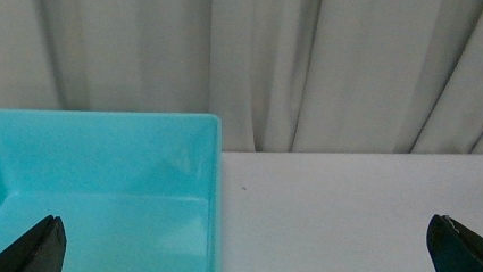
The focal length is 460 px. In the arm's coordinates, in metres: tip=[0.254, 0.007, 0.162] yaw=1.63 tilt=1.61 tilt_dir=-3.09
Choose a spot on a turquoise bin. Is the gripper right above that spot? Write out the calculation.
Turquoise bin: pixel (128, 180)
Where the gripper would land: below the picture
Offset right in the picture ≈ -0.076 m
Offset up in the picture ≈ 0.319 m
Picture right, in the arm's axes = (cos(yaw), sin(yaw)) = (cos(1.63), sin(1.63)) = (-0.059, 0.998)
Picture up, in the arm's axes = (-sin(yaw), cos(yaw)) = (-0.998, -0.059)
Move = offset right × picture right + offset up × picture up = -0.076 × (-0.059, 0.998) + 0.319 × (-0.998, -0.059) = (-0.314, -0.095) m
New position = tip + move = (0.254, 0.007) + (-0.314, -0.095) = (-0.060, -0.088) m
Length of the move = √((-0.314)² + (-0.095)²) = 0.328 m
Lined up (within 0.02 m)? 0.328 ≥ 0.02, so no
